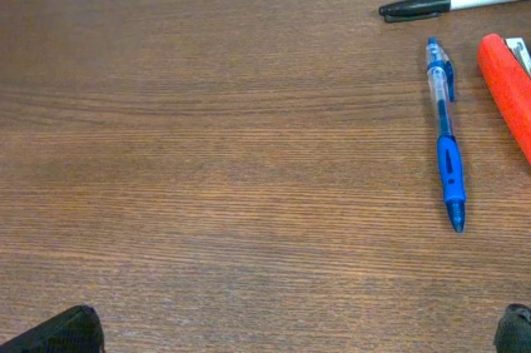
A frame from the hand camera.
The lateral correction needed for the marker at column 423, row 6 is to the right.
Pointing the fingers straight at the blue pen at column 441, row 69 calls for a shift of 9 cm right and 2 cm up.
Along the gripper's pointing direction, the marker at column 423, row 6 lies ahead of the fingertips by 25 cm.
